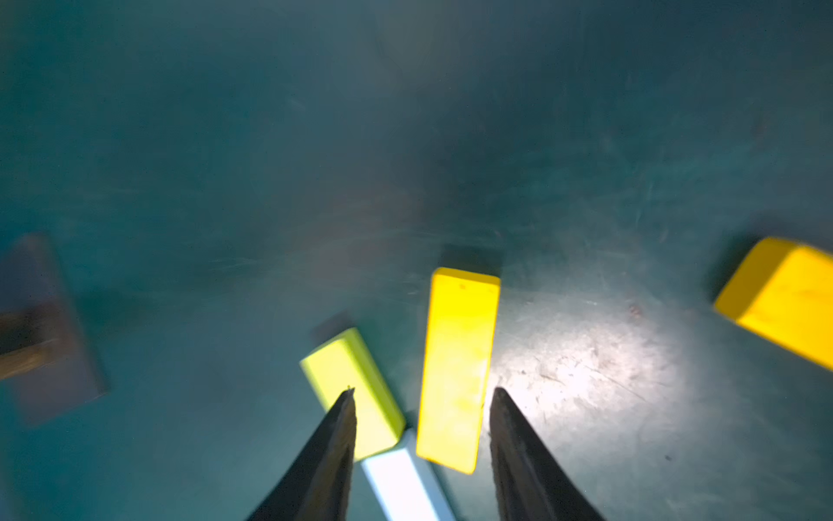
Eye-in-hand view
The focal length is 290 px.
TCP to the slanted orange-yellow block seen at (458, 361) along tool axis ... 3.8 cm
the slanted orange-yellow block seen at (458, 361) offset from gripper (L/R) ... Right 1.9 cm
